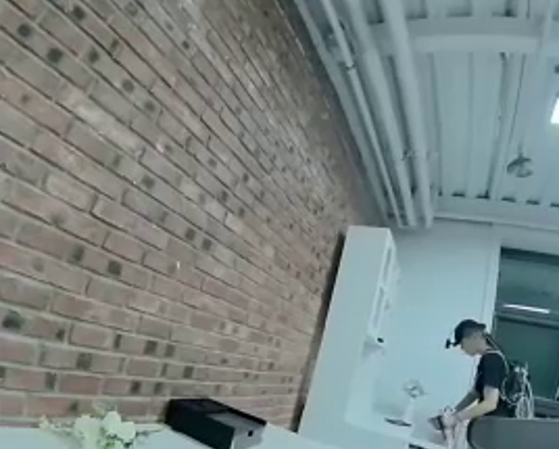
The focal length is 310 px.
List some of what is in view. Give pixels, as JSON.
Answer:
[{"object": "person", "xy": [484, 383]}]

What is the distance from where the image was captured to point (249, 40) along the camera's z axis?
3.749 ft

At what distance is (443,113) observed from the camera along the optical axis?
2.206 metres

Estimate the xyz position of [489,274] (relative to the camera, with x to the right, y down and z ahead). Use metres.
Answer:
(1.955, 0.388, 2.588)

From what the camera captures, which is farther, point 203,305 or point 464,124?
point 464,124

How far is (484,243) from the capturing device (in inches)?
107.73

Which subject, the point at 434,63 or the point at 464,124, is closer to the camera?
the point at 434,63

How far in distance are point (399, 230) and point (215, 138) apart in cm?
252.2

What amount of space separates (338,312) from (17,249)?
1.548m

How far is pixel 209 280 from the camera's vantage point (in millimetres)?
1020

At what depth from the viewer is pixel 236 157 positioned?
1.119m

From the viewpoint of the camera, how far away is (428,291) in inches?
107.02

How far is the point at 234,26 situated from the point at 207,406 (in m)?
1.276

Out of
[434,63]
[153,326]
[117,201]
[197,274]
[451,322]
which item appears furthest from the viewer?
[451,322]

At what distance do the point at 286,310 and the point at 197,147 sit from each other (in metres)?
0.860

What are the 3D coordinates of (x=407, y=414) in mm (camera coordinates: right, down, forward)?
(915, 1308, 1847)

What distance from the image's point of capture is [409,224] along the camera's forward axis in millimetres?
2931

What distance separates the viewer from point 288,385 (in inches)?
59.91
